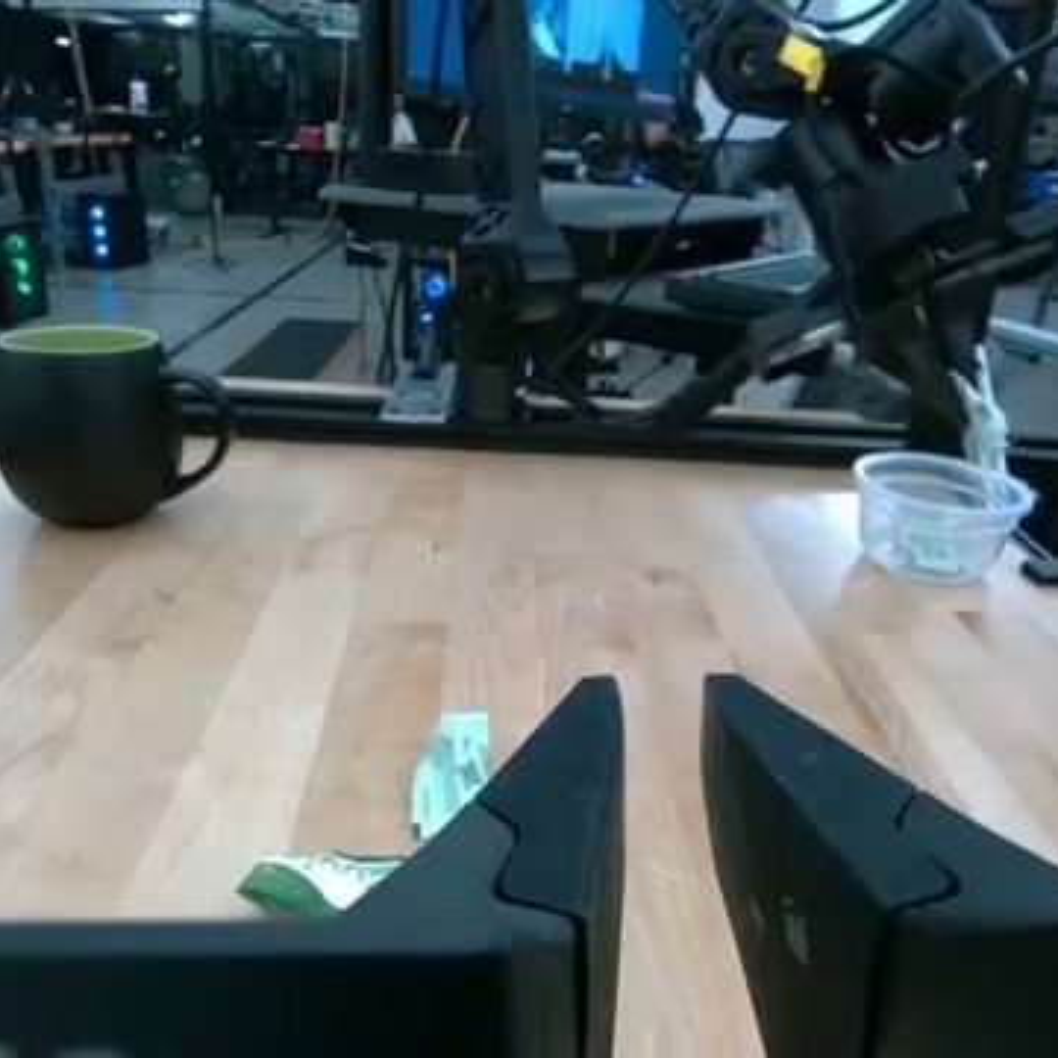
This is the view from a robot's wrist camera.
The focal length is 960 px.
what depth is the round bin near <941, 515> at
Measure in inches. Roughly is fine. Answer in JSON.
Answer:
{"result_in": 22}
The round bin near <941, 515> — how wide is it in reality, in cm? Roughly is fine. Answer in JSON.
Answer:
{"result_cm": 9}
